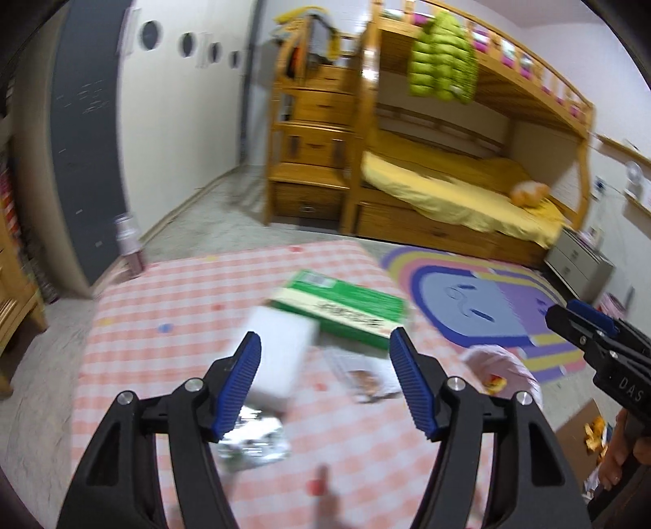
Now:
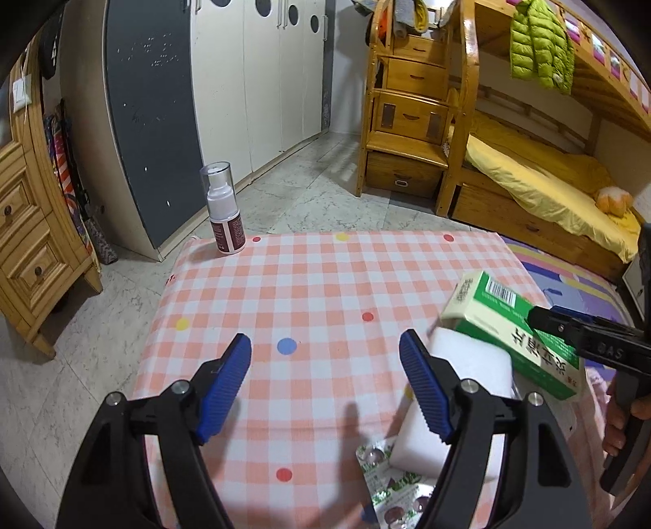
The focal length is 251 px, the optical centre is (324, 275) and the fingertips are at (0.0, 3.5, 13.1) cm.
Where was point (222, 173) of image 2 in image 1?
[127, 221]
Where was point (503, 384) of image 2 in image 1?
[299, 339]
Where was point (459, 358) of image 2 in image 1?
[262, 326]
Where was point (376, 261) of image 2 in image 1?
[231, 272]
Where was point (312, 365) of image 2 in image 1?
[177, 338]
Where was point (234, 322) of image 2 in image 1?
[135, 318]
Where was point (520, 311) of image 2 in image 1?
[338, 291]
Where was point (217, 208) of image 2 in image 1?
[123, 245]
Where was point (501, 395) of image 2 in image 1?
[293, 346]
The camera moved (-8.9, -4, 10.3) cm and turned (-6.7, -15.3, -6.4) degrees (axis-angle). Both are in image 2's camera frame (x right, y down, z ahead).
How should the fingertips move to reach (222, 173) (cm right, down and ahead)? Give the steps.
Match in image 1: (127, 221)
Lens distortion: too large to triangulate
Estimated depth ≈ 20.6 cm
Right of the camera ≈ -9.5 cm
Down from the camera ≈ -9.4 cm
Offset = (right, down, depth) - fingertips = (-9.5, -9.4, 20.6) - (0.0, 3.5, 13.1) = (-9.5, -12.9, 7.5) cm
Would the fingertips close on that exact spot? no
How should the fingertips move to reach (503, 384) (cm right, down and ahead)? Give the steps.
Match in image 1: (299, 339)
Lens distortion: too large to triangulate
Estimated depth ≈ 12.4 cm
Right of the camera ≈ 11.9 cm
Down from the camera ≈ 7.3 cm
Offset = (right, down, depth) - fingertips = (11.9, 7.3, 12.4) - (0.0, 3.5, 13.1) = (11.9, 3.8, -0.7) cm
Would the fingertips close on that exact spot? no
